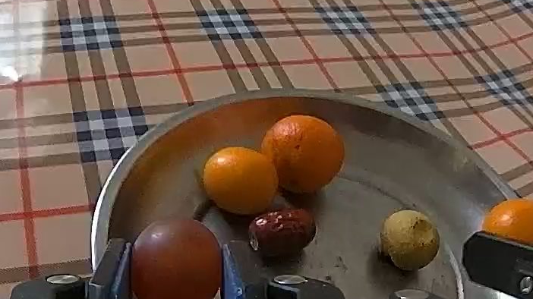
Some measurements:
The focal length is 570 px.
### Exceeds 7 cm in width: the orange near (304, 147)? Reply YES or NO.
NO

### How far does the plate near (397, 161) sit from the orange near (304, 147)? Tell me briefly.
Straight-line distance, the orange near (304, 147) to the plate near (397, 161): 6.7 cm.

